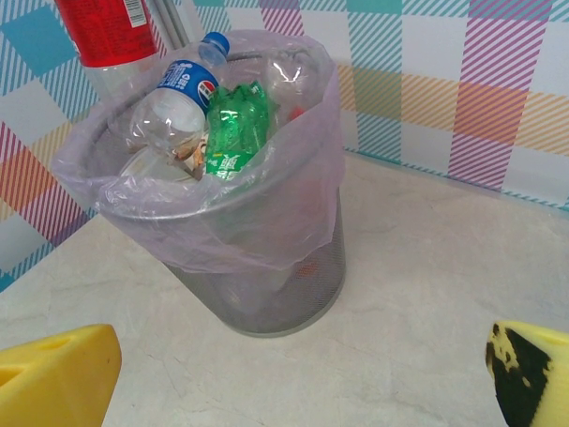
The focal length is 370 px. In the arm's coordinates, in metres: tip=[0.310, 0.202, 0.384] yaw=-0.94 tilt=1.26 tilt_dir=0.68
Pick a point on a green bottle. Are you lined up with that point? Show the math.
Green bottle: pixel (230, 127)
Where the gripper would land if lowered vertically: below the picture
Gap right in the picture ≈ -0.079 m
Gap up in the picture ≈ 0.252 m
Picture right, in the arm's axes = (cos(yaw), sin(yaw)) = (cos(-0.94), sin(-0.94)) = (0.590, -0.808)
Picture up, in the arm's axes = (-sin(yaw), cos(yaw)) = (0.808, 0.590)
Move = gap right × picture right + gap up × picture up = -0.079 × (0.590, -0.808) + 0.252 × (0.808, 0.590) = (0.157, 0.213) m
Goal = tip + move = (0.310, 0.202) + (0.157, 0.213) = (0.467, 0.415) m
Length of the move = √(0.157² + 0.213²) = 0.265 m
Lined up (within 0.02 m)? 0.265 ≥ 0.02, so no
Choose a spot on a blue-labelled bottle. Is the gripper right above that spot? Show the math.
Blue-labelled bottle: pixel (173, 89)
Where the gripper would land if lowered vertically: below the picture
Gap right in the picture ≈ -0.126 m
Gap up in the picture ≈ 0.275 m
Picture right, in the arm's axes = (cos(yaw), sin(yaw)) = (cos(-0.94), sin(-0.94)) = (0.590, -0.808)
Picture up, in the arm's axes = (-sin(yaw), cos(yaw)) = (0.808, 0.590)
Move = gap right × picture right + gap up × picture up = -0.126 × (0.590, -0.808) + 0.275 × (0.808, 0.590) = (0.148, 0.264) m
Goal = tip + move = (0.310, 0.202) + (0.148, 0.264) = (0.458, 0.466) m
Length of the move = √(0.148² + 0.264²) = 0.303 m
Lined up (within 0.02 m)? 0.303 ≥ 0.02, so no
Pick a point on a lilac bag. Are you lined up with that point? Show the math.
Lilac bag: pixel (281, 210)
Where the gripper would land if lowered vertically: below the picture
Gap right in the picture ≈ -0.034 m
Gap up in the picture ≈ 0.169 m
Picture right, in the arm's axes = (cos(yaw), sin(yaw)) = (cos(-0.94), sin(-0.94)) = (0.590, -0.808)
Picture up, in the arm's axes = (-sin(yaw), cos(yaw)) = (0.808, 0.590)
Move = gap right × picture right + gap up × picture up = -0.034 × (0.590, -0.808) + 0.169 × (0.808, 0.590) = (0.116, 0.127) m
Goal = tip + move = (0.310, 0.202) + (0.116, 0.127) = (0.426, 0.329) m
Length of the move = √(0.116² + 0.127²) = 0.172 m
Lined up (within 0.02 m)? 0.172 ≥ 0.02, so no
